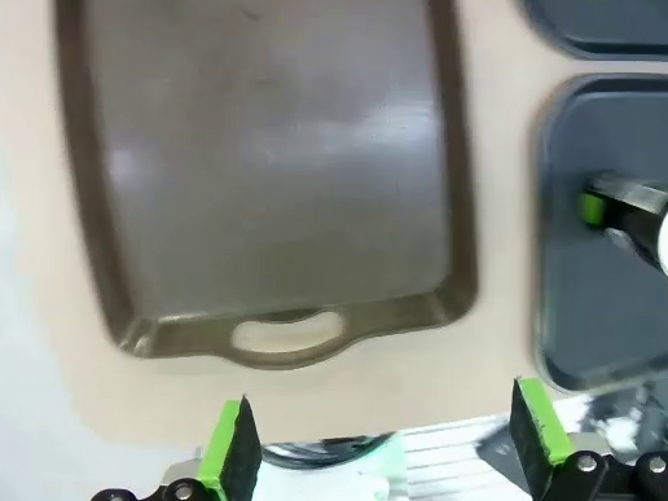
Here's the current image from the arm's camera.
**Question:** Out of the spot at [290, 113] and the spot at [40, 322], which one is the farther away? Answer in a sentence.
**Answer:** Of the spot at [290, 113] and the spot at [40, 322], the one with the larger depth is the spot at [40, 322].

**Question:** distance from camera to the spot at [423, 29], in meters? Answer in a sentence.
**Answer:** The camera sees the spot at [423, 29] at a depth of 0.294 metres.

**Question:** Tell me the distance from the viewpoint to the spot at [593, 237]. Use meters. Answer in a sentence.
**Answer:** From the viewpoint of this photo, the spot at [593, 237] is 0.333 metres away.

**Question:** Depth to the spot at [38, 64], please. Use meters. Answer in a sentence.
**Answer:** As far as I can tell, the spot at [38, 64] is 0.310 metres from the camera.

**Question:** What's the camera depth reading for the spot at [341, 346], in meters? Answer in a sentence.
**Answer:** Looking through the camera, the spot at [341, 346] is about 0.336 metres away.

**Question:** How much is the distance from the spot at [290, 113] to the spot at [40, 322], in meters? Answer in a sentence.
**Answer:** distance from the spot at [290, 113] to the spot at [40, 322] is roughly 0.297 metres

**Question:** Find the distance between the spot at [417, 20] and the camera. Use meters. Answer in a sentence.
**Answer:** The spot at [417, 20] is at a depth of 0.293 metres.

